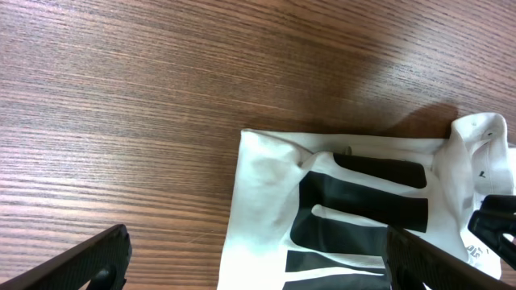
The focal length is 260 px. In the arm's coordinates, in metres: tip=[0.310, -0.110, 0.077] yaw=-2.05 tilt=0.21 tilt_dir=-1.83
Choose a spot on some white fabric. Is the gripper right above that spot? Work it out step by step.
White fabric: pixel (278, 155)
Spot straight below the gripper: (229, 143)
Error right in the picture ≈ 0.028 m
Error up in the picture ≈ -0.001 m
Picture right, in the arm's axes = (cos(yaw), sin(yaw)) = (cos(-2.05), sin(-2.05)) = (-0.461, -0.887)
Picture up, in the arm's axes = (-sin(yaw), cos(yaw)) = (0.887, -0.461)
Move = error right × picture right + error up × picture up = 0.028 × (-0.461, -0.887) + (-0.001) × (0.887, -0.461) = (-0.014, -0.024) m
Goal = tip + move = (0.310, -0.110) + (-0.014, -0.024) = (0.296, -0.134) m
Length of the move = √((-0.014)² + (-0.024)²) = 0.028 m
Lined up (within 0.02 m)? 0.028 ≥ 0.02, so no
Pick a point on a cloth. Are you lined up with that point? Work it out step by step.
Cloth: pixel (328, 186)
Spot straight below the gripper: (229, 143)
Error right in the picture ≈ 0.059 m
Error up in the picture ≈ -0.020 m
Picture right, in the arm's axes = (cos(yaw), sin(yaw)) = (cos(-2.05), sin(-2.05)) = (-0.461, -0.887)
Picture up, in the arm's axes = (-sin(yaw), cos(yaw)) = (0.887, -0.461)
Move = error right × picture right + error up × picture up = 0.059 × (-0.461, -0.887) + (-0.020) × (0.887, -0.461) = (-0.045, -0.043) m
Goal = tip + move = (0.310, -0.110) + (-0.045, -0.043) = (0.265, -0.153) m
Length of the move = √((-0.045)² + (-0.043)²) = 0.062 m
Lined up (within 0.02 m)? 0.062 ≥ 0.02, so no
